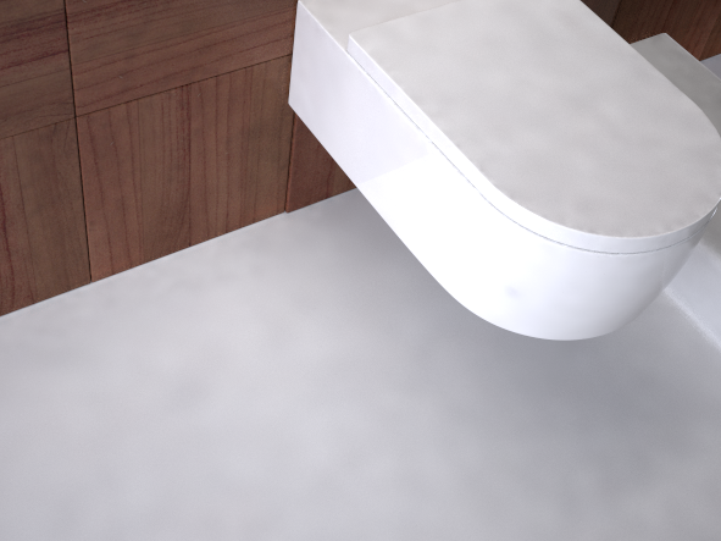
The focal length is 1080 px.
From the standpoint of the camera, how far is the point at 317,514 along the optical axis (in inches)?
53.7

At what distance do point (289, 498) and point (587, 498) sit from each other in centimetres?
39

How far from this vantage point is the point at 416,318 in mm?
1584

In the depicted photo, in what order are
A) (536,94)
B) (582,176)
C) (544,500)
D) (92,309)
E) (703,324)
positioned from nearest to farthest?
(582,176), (536,94), (544,500), (92,309), (703,324)

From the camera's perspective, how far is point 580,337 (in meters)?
1.28

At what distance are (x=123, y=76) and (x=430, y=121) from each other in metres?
0.38

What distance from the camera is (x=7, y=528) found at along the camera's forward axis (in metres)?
1.31

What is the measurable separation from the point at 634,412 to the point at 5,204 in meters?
0.89

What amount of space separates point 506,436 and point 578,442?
0.10 metres

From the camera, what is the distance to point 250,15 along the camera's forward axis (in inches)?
53.1

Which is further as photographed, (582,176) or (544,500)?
(544,500)

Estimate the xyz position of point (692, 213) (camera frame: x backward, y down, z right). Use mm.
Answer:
(-1161, -62, 359)

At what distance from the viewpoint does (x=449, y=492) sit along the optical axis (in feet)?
4.61

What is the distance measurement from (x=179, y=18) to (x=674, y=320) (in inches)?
34.0

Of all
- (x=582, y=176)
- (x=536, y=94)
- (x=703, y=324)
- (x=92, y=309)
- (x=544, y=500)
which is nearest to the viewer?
(x=582, y=176)

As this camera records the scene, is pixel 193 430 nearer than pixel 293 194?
Yes

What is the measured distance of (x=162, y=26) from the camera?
50.6 inches

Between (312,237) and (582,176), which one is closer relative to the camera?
(582,176)

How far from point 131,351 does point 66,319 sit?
0.35ft

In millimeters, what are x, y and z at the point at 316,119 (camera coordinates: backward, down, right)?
(-1441, -203, -59)

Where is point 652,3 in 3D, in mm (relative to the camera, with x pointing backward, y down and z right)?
(-1701, -427, 467)

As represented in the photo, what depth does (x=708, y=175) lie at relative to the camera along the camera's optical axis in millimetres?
1205

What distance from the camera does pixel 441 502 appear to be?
1397mm
